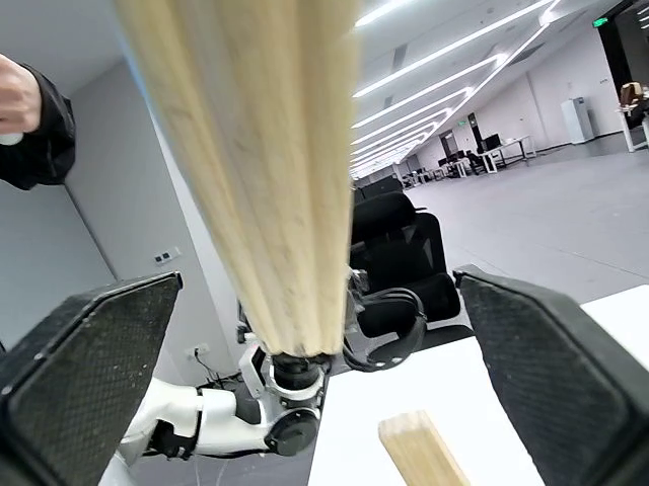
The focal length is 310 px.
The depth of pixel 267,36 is 6.7 centimeters.
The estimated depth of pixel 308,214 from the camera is 8.6 centimeters.
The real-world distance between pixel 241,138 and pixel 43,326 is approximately 6.0 centimeters.
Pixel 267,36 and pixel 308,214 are 4.1 centimeters apart.
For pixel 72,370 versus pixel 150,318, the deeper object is pixel 150,318.
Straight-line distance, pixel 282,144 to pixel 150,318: 5.9 centimeters.
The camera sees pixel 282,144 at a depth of 7.7 centimeters.
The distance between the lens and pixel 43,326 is 6.5 centimeters.
